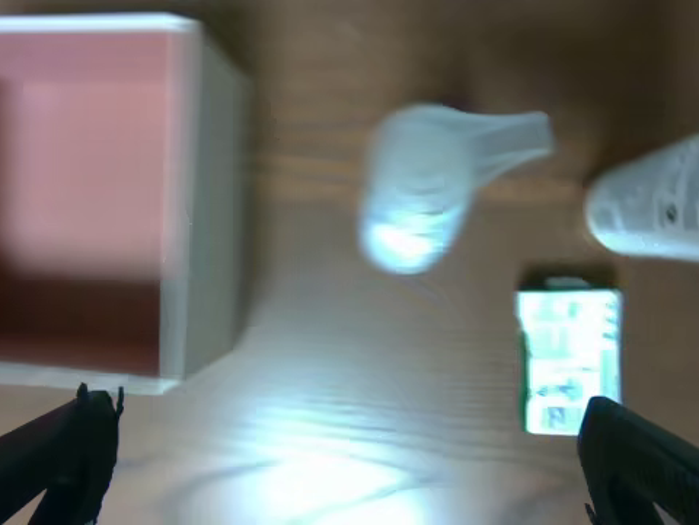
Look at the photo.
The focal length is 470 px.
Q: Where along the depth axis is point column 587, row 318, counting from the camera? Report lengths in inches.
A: 10.9 in, roughly.
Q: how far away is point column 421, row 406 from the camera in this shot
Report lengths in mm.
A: Somewhere near 319 mm.
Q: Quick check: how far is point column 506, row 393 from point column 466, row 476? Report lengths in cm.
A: About 6.2 cm.
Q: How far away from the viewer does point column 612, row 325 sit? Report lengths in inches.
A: I'd say 10.8 in.
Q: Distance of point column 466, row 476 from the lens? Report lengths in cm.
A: Depth: 31.7 cm.
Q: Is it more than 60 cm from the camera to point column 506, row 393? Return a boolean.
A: false
